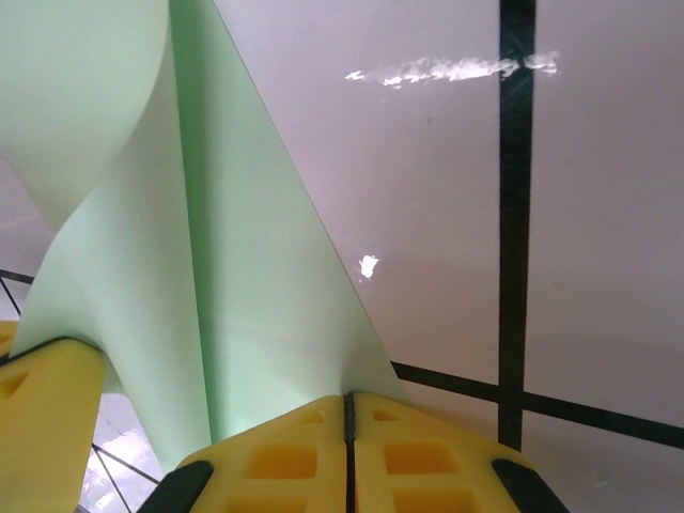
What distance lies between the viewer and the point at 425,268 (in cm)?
6.8

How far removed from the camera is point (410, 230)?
2.62 inches

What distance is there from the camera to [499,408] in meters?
0.073

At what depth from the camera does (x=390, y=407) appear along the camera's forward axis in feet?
0.266

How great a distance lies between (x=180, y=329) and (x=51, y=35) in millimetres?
69

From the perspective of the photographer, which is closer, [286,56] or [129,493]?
[286,56]

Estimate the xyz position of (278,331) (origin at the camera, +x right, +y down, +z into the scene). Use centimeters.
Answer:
(-1.4, 1.6, 9.4)

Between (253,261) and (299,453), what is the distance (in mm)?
38

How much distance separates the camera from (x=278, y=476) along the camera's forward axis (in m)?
0.072

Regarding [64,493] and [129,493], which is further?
[129,493]

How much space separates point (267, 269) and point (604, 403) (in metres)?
0.063

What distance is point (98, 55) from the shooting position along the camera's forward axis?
8.4 cm

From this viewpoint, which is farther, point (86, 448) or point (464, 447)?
point (86, 448)

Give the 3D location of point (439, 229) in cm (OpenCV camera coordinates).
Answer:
(1.5, -0.5, 6.4)

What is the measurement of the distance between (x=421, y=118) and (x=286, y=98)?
0.075ft

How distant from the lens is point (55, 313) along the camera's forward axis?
92 millimetres

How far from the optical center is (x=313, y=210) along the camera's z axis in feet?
0.244

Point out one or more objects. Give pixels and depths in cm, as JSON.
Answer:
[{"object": "sheet", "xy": [247, 322], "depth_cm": 9.8}]
